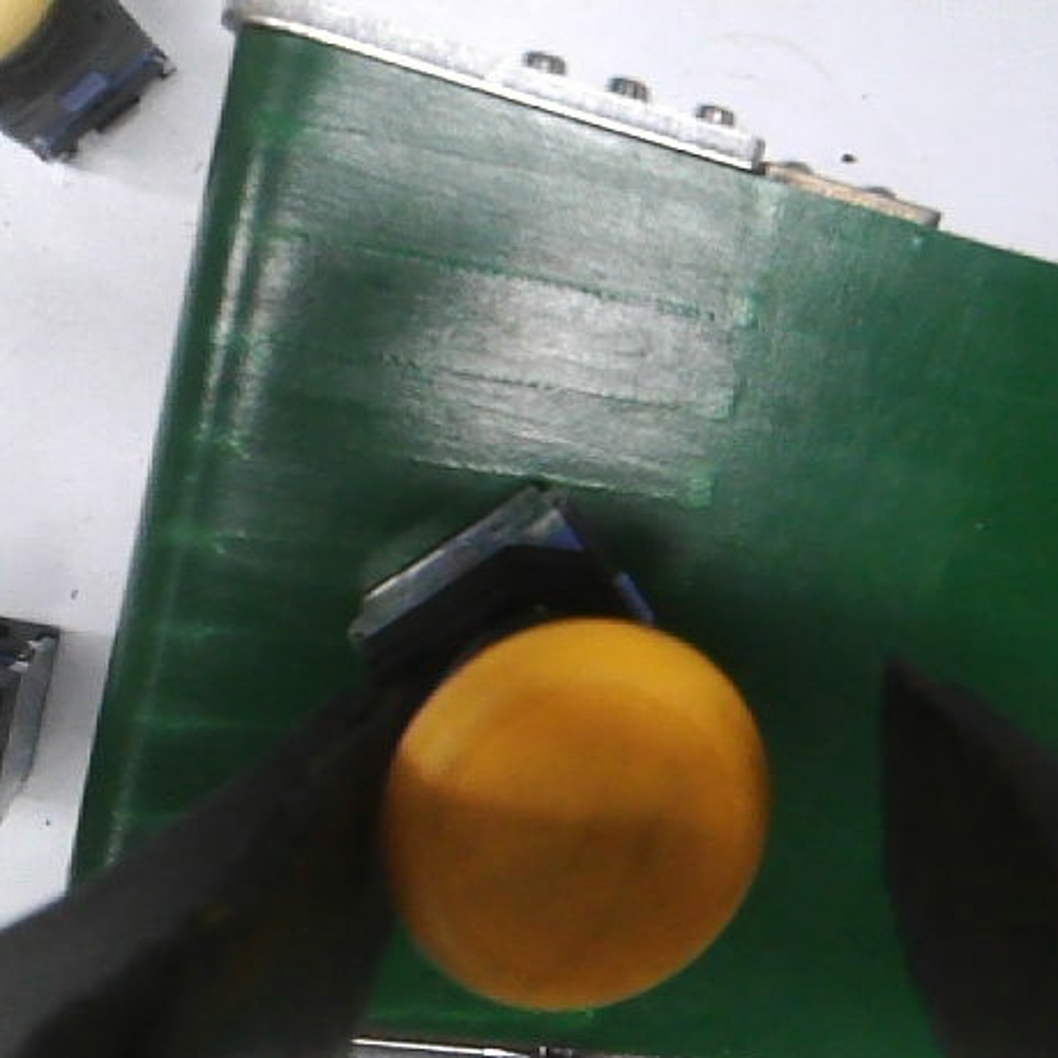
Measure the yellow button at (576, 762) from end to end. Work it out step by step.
Real size ≈ 3.6 cm
Endpoints: (576, 621), (576, 1008)
Size in pixels = 1008 − 621 = 387 px
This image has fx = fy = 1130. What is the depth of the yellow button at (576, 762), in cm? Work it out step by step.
Distance = focal length × real size / size in pixels = 1130 × 3.6 / 387 = 10.5 cm
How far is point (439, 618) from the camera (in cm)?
14.8
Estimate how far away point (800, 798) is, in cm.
19.7
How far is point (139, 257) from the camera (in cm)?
22.6
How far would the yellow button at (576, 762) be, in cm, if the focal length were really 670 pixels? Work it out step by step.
Distance = focal length × real size / size in pixels = 670 × 3.6 / 387 = 6.2 cm
